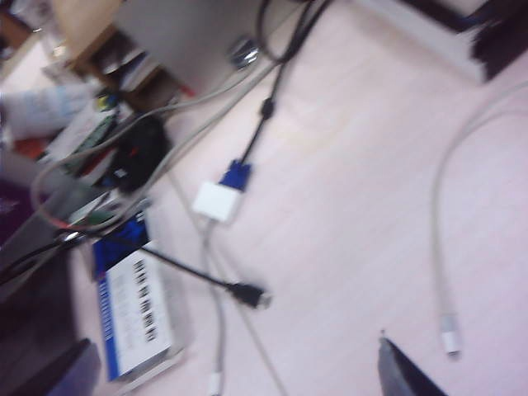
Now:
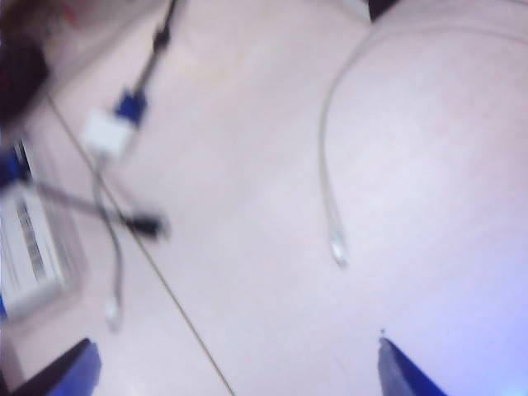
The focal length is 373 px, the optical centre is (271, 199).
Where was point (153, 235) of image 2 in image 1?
[254, 302]
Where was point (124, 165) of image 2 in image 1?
[229, 231]
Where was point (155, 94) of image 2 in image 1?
[260, 161]
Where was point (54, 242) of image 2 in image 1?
[165, 303]
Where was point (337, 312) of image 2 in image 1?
out of view
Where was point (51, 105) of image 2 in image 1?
[169, 175]
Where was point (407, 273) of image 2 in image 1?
out of view
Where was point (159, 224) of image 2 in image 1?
[260, 291]
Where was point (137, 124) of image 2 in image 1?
[243, 191]
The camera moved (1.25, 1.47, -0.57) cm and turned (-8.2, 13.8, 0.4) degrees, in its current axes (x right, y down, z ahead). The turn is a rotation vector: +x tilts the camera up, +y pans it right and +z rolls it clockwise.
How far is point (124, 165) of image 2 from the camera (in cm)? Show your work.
In image 1: (229, 231)
Lens distortion: small
Corrected for the turn = (229, 231) rotated by (8.2, -13.8, -0.4) degrees = (134, 178)
Parallax in y = 178 - 165 = 13 px
Pixels from centre = 178 - 199 = -21 px
Depth = (focal length · move down - pixels from centre · move ahead) / parallax = (373 · 1.47 - (-21) · (-0.57)) / 13 = (548.31 - 11.97) / 13 = 536.34 / 13 = 41.3 cm
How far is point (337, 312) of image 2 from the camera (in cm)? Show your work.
In image 1: out of view, so can't triangulate
Depth ≈ 31.8 cm
